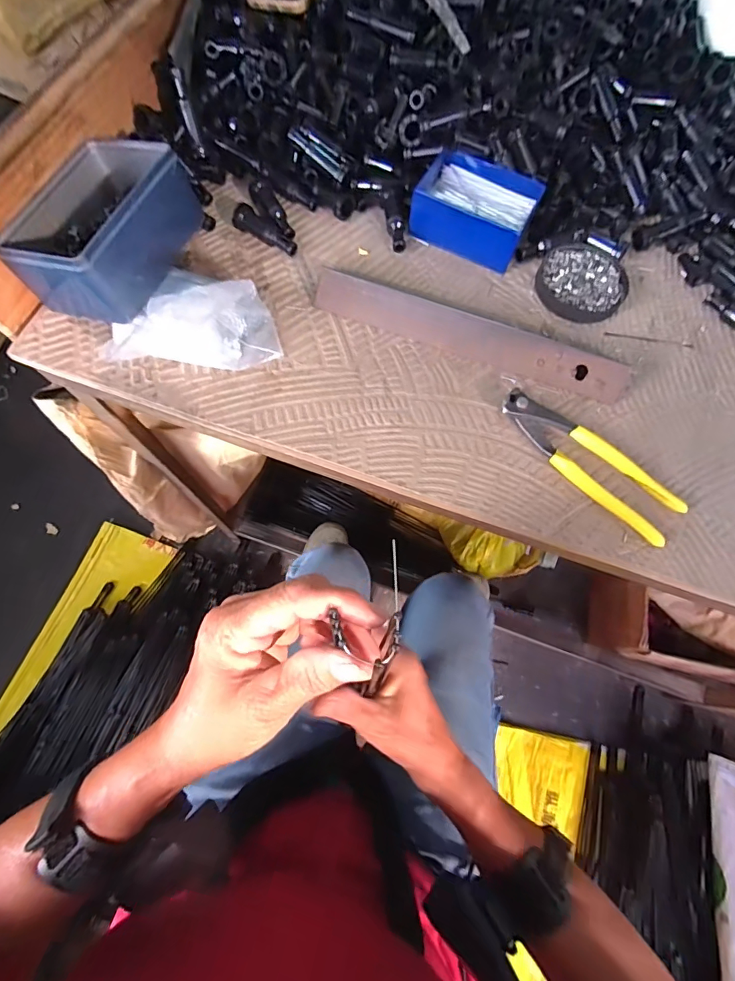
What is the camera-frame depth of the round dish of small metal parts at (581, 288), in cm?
43.9
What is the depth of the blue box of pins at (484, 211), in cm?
44.6
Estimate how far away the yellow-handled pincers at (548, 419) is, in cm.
37.1
